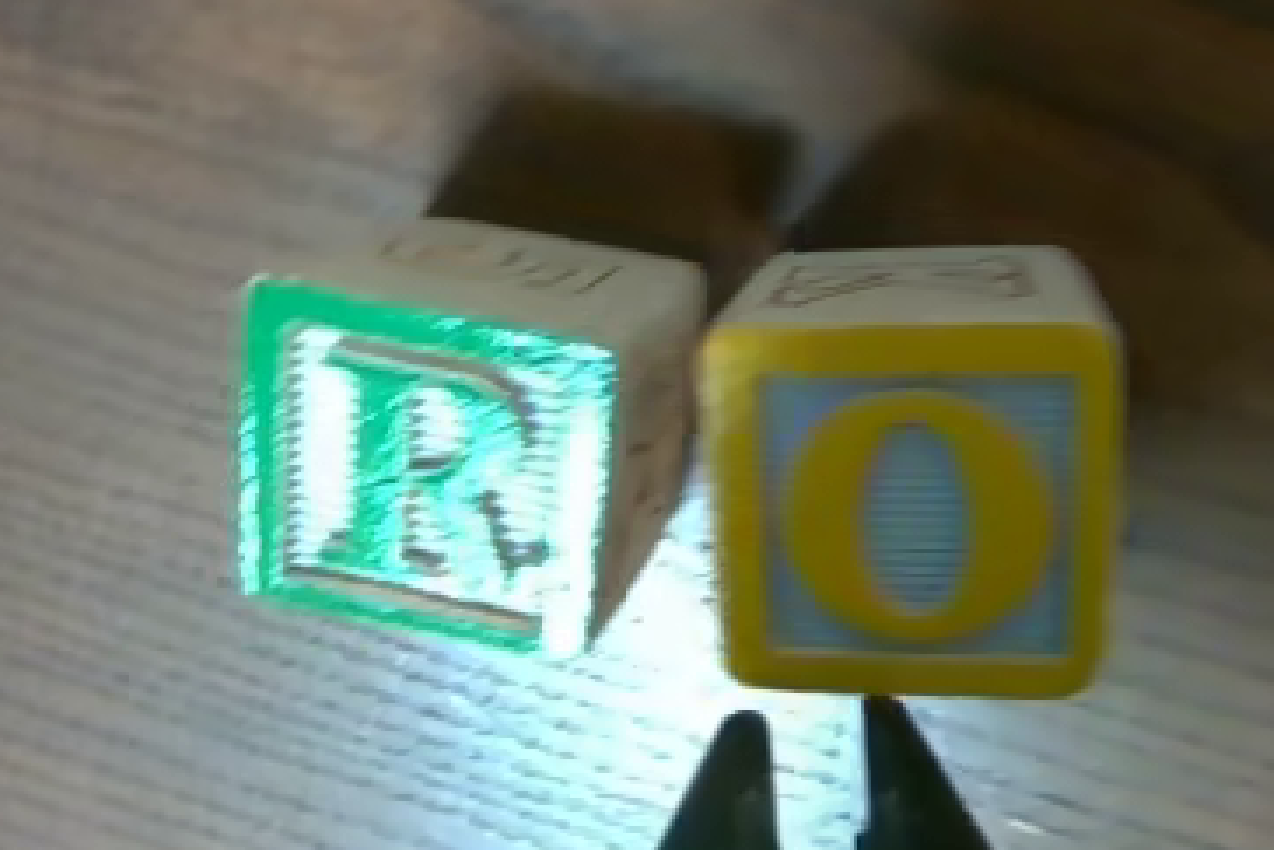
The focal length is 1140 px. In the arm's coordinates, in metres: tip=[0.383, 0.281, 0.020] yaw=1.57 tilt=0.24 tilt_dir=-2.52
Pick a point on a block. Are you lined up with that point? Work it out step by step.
Block: pixel (908, 369)
Going straight down, the gripper lands at: (820, 654)
Gap right in the image ≈ 0.009 m
Gap up in the image ≈ 0.039 m
Image right, in the arm's axes = (cos(yaw), sin(yaw)) = (cos(1.57), sin(1.57)) = (0.001, 1.000)
Image up, in the arm's axes = (-sin(yaw), cos(yaw)) = (-1.000, 0.001)
Move = gap right × image right + gap up × image up = 0.009 × (0.001, 1.000) + 0.039 × (-1.000, 0.001) = (-0.039, 0.009) m
Target = tip + move = (0.383, 0.281) + (-0.039, 0.009) = (0.344, 0.290) m
Length of the move = √((-0.039)² + 0.009²) = 0.040 m
Lined up (within 0.02 m)? 0.040 ≥ 0.02, so no
